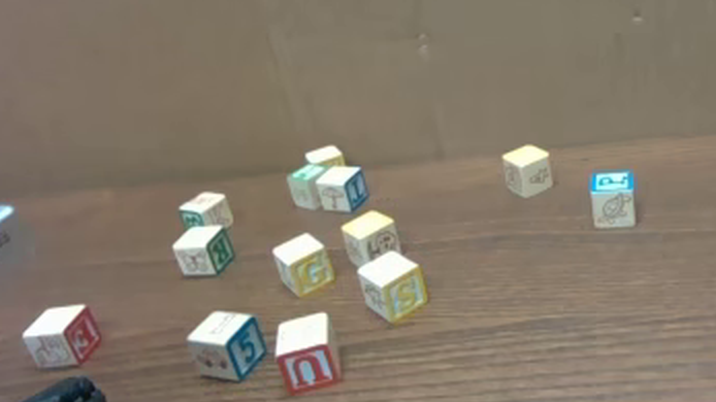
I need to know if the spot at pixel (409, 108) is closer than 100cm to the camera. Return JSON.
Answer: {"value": true}
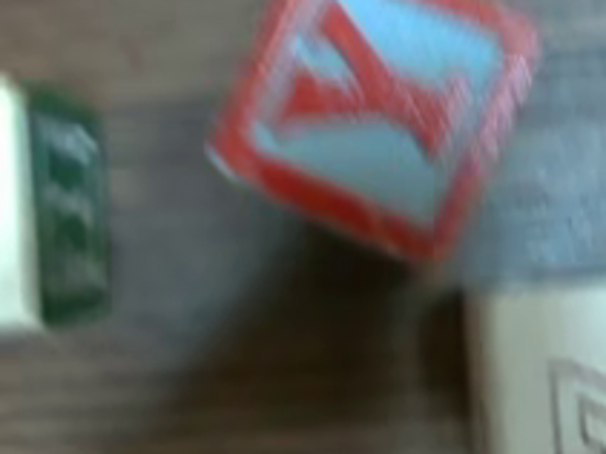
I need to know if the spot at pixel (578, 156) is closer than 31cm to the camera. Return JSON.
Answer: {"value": true}
